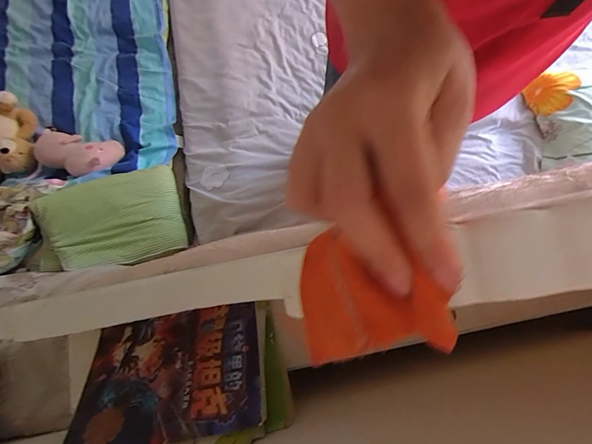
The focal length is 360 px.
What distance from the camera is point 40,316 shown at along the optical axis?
0.34 meters

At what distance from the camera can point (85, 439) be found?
37.3 centimetres

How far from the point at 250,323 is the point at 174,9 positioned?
1263 mm

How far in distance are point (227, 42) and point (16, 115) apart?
2.424 ft

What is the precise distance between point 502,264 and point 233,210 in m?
0.93

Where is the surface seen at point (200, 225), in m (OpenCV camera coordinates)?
(-0.282, 0.009, 1.056)

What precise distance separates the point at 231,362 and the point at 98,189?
0.82 m

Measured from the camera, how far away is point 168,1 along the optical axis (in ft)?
4.25

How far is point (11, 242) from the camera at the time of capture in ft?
3.29

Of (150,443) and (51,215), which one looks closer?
(150,443)

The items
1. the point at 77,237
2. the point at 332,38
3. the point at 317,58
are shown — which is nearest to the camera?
the point at 332,38

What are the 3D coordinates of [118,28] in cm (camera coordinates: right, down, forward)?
(-64.0, -69.8, 129.0)

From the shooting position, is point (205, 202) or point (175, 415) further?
point (205, 202)

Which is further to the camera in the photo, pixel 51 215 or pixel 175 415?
pixel 51 215

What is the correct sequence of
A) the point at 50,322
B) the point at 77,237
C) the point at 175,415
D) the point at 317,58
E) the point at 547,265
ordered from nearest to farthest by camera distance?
the point at 547,265 → the point at 50,322 → the point at 175,415 → the point at 77,237 → the point at 317,58

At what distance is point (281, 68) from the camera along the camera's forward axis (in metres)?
1.19

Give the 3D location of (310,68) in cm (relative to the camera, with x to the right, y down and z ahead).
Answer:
(4.9, -51.3, 119.1)

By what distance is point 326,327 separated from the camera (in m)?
0.17

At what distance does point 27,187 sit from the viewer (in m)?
1.05

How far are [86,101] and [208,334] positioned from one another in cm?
114.9

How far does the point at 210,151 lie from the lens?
114.0 centimetres

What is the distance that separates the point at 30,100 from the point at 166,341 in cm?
130.0

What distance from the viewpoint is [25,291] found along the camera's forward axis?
760 mm
